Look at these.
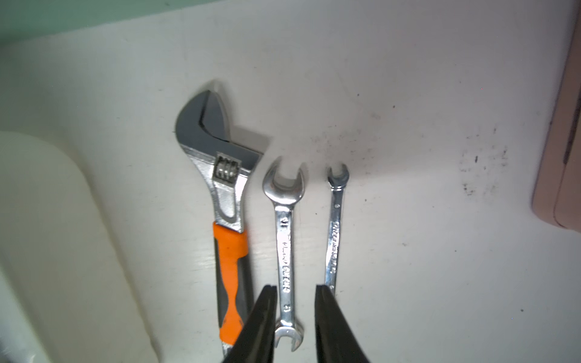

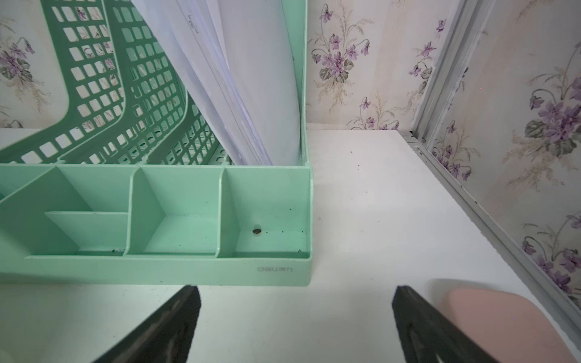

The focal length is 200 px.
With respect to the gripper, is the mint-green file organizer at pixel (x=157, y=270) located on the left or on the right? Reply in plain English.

Relative to my fingers, the mint-green file organizer at pixel (x=157, y=270) is on my left.

